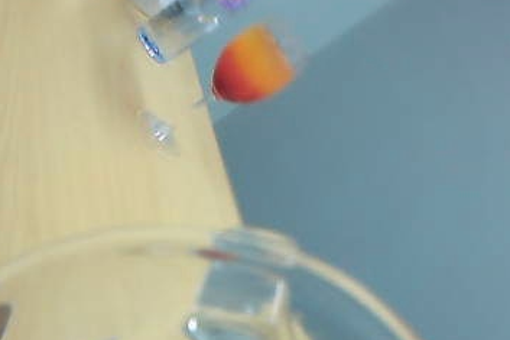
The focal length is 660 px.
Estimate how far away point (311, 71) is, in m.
2.563
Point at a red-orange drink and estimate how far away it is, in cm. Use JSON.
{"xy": [255, 68], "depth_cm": 72.4}
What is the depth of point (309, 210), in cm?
220.5
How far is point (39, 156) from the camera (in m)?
0.564
